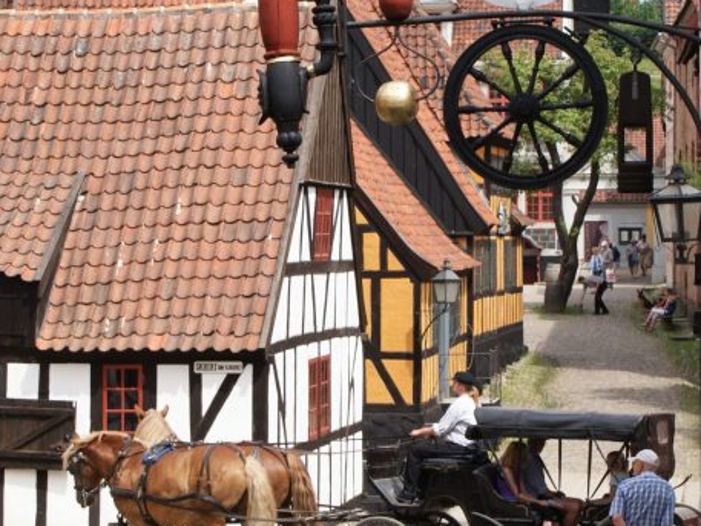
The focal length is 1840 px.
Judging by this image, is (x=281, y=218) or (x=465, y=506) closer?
(x=465, y=506)

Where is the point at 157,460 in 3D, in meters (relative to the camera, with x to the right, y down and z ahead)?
(-1.87, 1.91, 17.90)

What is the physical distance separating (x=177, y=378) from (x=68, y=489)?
1784 millimetres

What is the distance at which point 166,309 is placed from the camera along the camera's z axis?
19.8 metres

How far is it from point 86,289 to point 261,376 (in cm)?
224

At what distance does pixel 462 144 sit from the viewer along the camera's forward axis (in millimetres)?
7341

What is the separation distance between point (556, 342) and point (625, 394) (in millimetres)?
10705

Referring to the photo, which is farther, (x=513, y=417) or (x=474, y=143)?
(x=513, y=417)

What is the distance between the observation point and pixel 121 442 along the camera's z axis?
18.3m

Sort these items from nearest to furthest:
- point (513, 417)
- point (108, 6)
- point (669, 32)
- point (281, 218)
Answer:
1. point (669, 32)
2. point (513, 417)
3. point (281, 218)
4. point (108, 6)

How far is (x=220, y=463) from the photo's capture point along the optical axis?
17.6 m

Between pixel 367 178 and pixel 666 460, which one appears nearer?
pixel 666 460

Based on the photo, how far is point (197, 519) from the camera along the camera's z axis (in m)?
17.9

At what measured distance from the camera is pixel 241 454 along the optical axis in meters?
17.7

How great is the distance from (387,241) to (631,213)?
2109 inches

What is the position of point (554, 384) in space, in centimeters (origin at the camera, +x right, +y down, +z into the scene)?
(371, 221, 3334)

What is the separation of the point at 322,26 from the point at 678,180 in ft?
24.7

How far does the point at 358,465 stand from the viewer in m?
22.9

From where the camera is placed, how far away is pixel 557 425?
16.9m

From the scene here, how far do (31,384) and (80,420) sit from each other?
2.16ft

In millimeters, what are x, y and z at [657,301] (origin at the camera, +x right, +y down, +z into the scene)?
(7754, 971, 46217)

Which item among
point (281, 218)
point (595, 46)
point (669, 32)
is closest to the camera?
point (669, 32)

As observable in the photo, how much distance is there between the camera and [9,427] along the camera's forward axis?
1997cm
